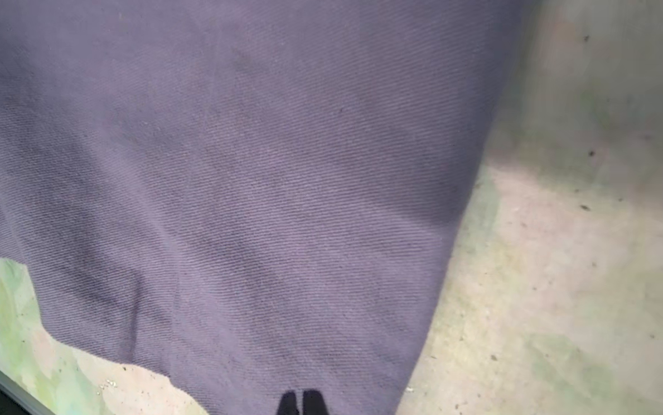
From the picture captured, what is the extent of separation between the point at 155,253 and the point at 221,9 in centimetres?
11.7

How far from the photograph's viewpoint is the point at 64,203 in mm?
187

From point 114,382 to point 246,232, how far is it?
0.207 meters

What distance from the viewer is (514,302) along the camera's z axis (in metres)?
0.167

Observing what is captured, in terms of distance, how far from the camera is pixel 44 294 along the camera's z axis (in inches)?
8.02

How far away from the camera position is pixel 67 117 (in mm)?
181

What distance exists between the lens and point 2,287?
12.18 inches

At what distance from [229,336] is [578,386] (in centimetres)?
15.3

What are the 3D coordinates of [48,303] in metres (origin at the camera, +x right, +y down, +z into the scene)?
(-0.166, 0.052, 0.207)

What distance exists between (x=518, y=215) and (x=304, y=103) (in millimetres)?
95

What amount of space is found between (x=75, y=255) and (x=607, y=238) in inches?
9.74

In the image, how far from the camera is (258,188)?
161 mm

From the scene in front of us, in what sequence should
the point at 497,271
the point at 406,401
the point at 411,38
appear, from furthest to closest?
the point at 406,401
the point at 497,271
the point at 411,38

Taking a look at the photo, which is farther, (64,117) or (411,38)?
(64,117)

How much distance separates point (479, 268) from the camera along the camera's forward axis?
168 millimetres

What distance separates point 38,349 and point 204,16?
32.2 centimetres

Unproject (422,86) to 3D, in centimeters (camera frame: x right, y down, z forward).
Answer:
(3.4, -4.3, 14.7)

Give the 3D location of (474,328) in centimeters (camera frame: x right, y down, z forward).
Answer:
(6.2, 4.9, 17.5)

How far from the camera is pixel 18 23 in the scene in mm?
181

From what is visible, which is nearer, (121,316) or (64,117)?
(64,117)

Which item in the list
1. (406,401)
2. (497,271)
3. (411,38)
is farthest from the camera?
(406,401)

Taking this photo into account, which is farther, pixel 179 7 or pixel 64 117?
pixel 64 117

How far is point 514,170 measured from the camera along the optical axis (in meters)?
0.154
